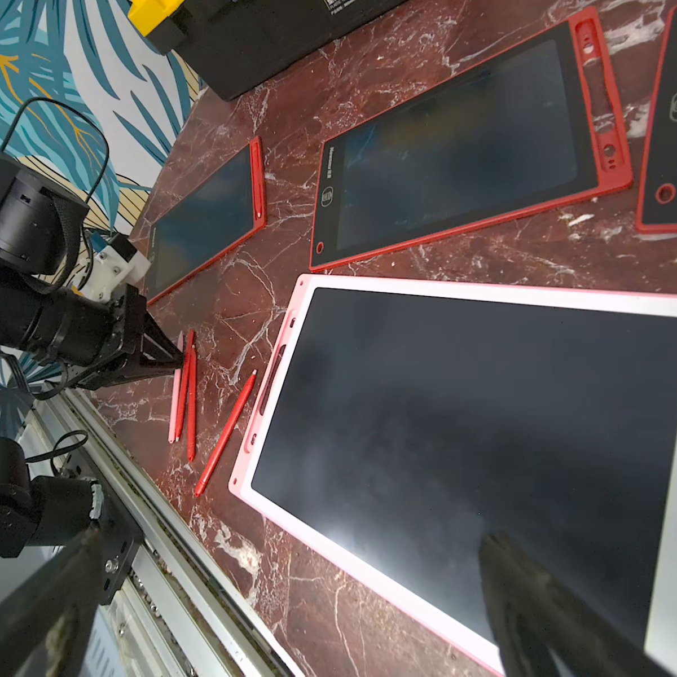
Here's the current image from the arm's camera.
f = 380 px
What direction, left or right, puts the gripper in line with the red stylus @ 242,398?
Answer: Left.
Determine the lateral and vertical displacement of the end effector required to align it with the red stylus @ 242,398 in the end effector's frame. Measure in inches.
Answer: 1.7in to the left / 4.6in down.
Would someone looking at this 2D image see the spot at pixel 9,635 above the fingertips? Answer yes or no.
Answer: No.
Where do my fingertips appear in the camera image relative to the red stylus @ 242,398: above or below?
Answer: Below.
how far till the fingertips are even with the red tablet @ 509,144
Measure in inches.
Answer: 9.2in.
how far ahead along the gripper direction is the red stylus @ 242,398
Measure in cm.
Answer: 22.2cm.
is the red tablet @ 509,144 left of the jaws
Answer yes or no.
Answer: No.
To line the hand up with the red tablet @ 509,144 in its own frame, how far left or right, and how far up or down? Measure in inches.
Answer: 6.1in to the right / 3.1in up.
